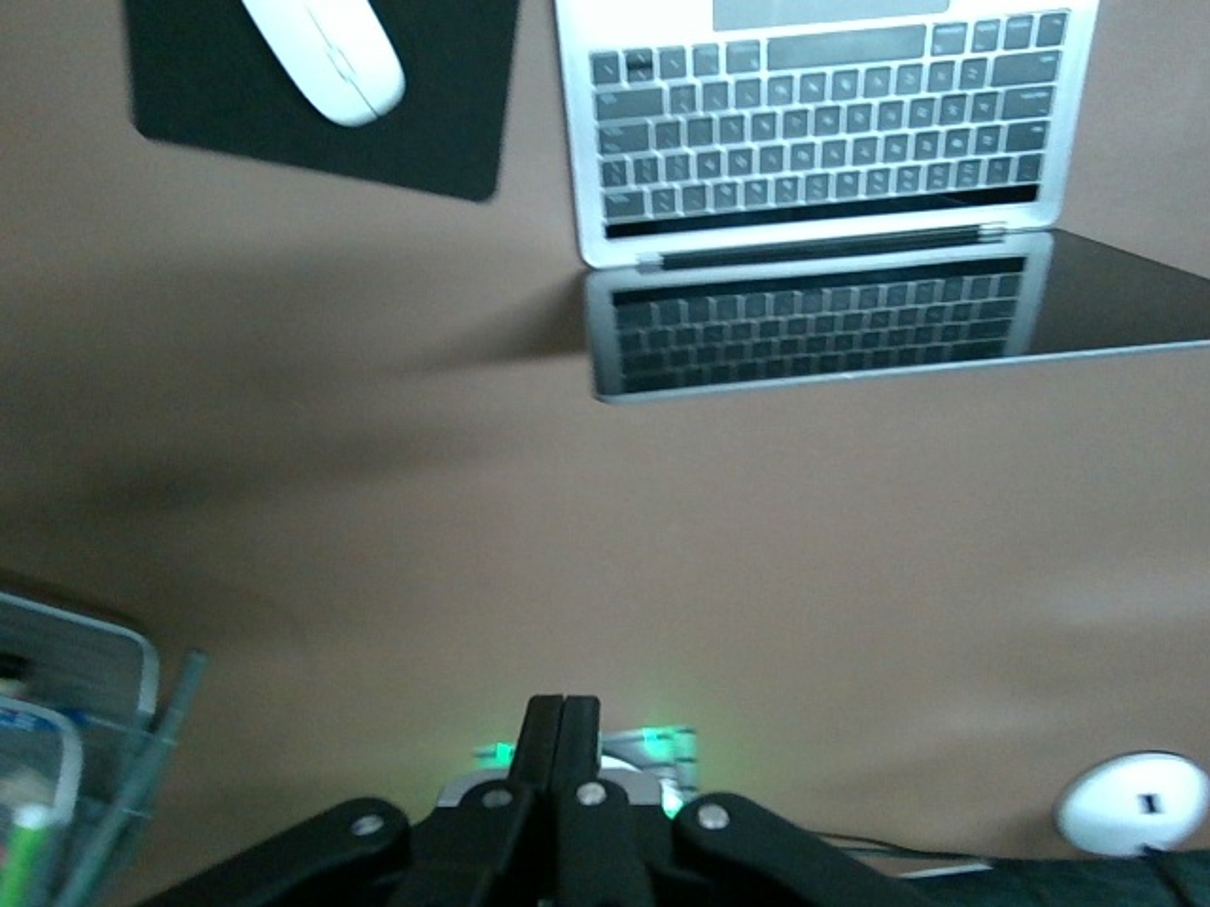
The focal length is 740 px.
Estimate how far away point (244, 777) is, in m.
0.644
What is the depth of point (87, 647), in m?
0.528
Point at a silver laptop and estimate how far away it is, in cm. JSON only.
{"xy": [742, 131], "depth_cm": 42.4}
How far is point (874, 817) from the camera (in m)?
0.718
